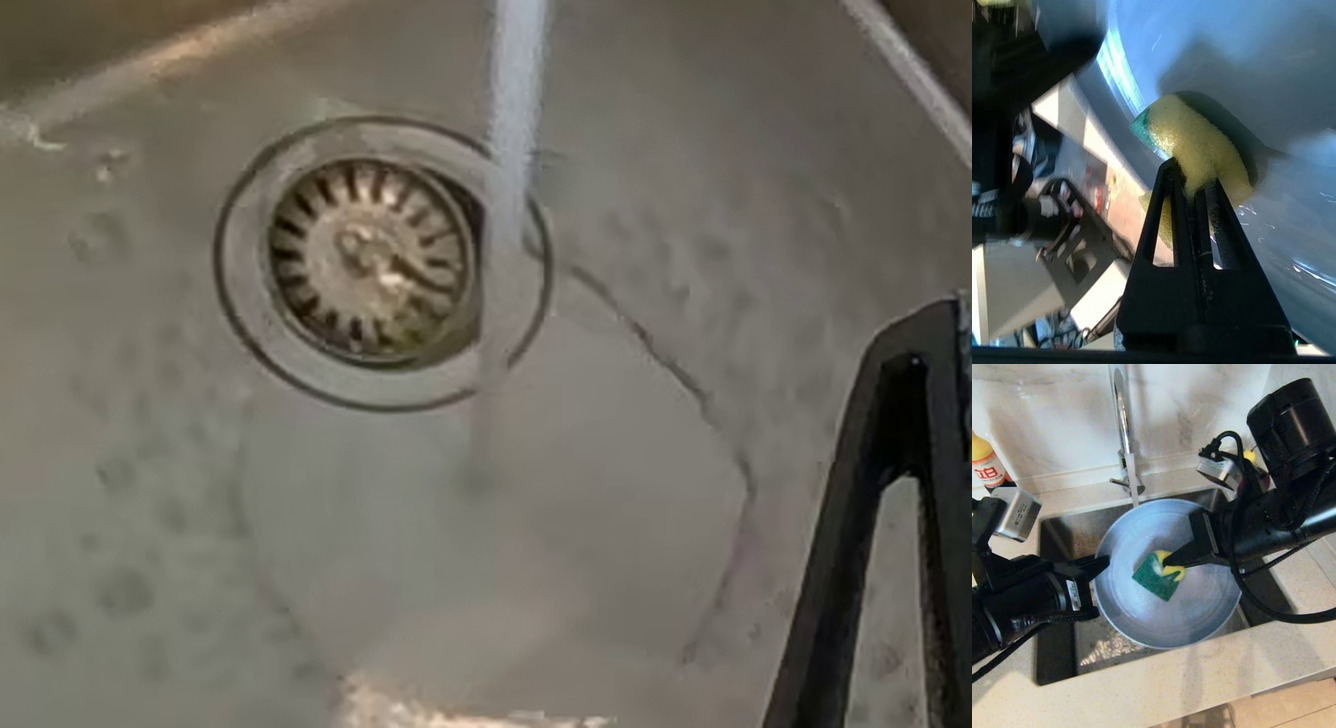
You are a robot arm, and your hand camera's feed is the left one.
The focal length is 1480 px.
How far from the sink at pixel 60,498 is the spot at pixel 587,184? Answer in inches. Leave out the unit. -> 8.8
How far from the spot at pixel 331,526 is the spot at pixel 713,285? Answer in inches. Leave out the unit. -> 6.9
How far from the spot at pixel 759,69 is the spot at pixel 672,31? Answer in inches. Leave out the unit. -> 1.6
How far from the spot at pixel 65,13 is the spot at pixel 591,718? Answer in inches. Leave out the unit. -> 11.9
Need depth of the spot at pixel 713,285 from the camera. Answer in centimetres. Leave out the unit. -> 59.9
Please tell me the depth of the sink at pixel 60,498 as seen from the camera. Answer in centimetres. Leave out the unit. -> 54.3
